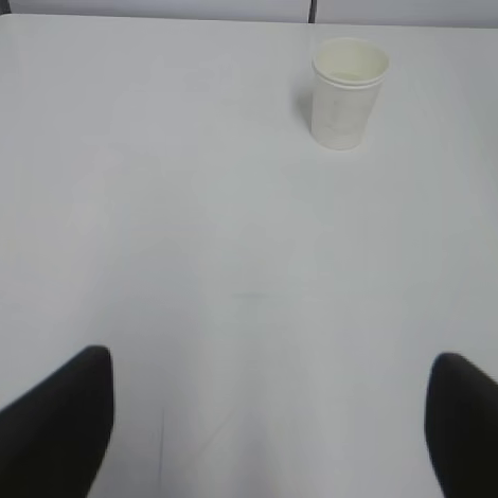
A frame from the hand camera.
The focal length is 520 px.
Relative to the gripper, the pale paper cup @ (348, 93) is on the right.
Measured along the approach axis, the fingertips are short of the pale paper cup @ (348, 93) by 36.7 cm.
